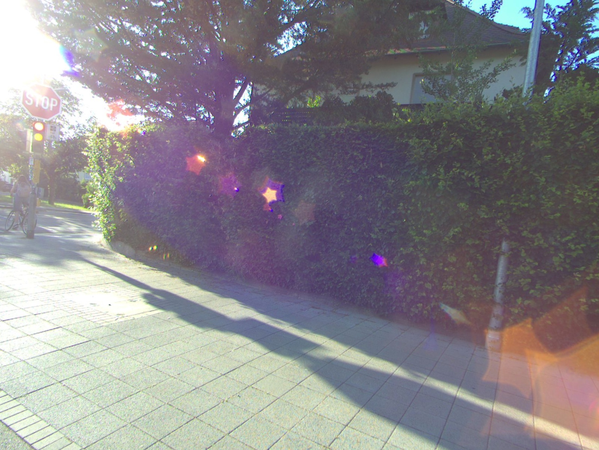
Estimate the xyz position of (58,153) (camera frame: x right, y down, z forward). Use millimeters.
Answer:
(-20495, -5811, 32057)

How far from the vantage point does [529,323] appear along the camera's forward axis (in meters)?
4.49

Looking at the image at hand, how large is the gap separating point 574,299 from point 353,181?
3165 millimetres

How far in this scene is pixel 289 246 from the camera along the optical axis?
637cm

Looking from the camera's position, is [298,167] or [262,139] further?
[262,139]

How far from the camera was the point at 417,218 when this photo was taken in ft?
17.2

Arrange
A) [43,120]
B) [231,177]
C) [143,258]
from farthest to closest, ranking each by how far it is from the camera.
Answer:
[43,120] → [143,258] → [231,177]

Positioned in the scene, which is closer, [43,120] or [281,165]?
[281,165]

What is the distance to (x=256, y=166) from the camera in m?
6.55

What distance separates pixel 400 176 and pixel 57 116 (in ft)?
32.1

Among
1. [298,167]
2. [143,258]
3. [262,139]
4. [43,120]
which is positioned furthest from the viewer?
[43,120]

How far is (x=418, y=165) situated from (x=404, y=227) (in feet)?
2.85

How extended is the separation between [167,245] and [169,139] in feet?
7.06

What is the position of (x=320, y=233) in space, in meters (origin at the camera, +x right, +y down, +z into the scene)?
(0.34, 0.14, 6.04)

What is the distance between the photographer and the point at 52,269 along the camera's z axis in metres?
6.81

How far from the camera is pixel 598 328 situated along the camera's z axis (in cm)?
426

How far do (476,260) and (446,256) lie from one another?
0.38 meters

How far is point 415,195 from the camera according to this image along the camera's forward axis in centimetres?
521

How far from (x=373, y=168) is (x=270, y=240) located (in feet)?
7.17

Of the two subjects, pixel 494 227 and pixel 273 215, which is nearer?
pixel 494 227

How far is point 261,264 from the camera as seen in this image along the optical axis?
6741mm

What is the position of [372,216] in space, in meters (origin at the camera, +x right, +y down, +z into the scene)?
(1.11, -0.12, 5.58)

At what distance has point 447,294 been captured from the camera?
16.7 feet
